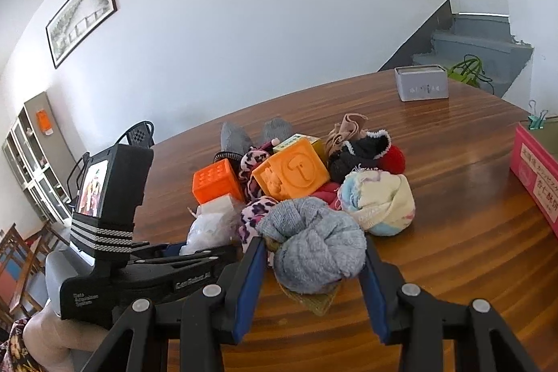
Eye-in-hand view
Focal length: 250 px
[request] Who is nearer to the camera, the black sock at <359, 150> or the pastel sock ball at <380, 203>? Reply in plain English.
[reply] The pastel sock ball is nearer the lens.
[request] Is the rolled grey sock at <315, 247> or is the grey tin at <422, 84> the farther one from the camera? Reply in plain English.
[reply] The more distant is the grey tin.
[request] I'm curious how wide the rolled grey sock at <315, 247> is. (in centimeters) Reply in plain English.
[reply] roughly 3.9 centimeters
